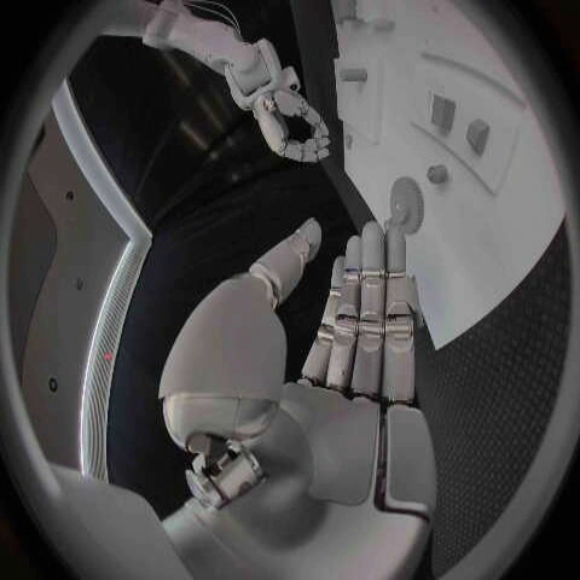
As far as I can tell, the point at <436, 255> is 14.5cm from the camera.
As far as I can tell, the point at <254, 141> is 105.8cm from the camera.
As far as I can tell, the point at <416, 191> is 14.9cm from the camera.
As far as I can tell, the point at <424, 238> is 16.1cm from the camera.
As far as I can tell, the point at <266, 221> is 101.8cm from the camera.
As far as I can tell, the point at <347, 151> is 33.2cm from the camera.
The photo places the point at <209, 236> at a depth of 111.8cm.
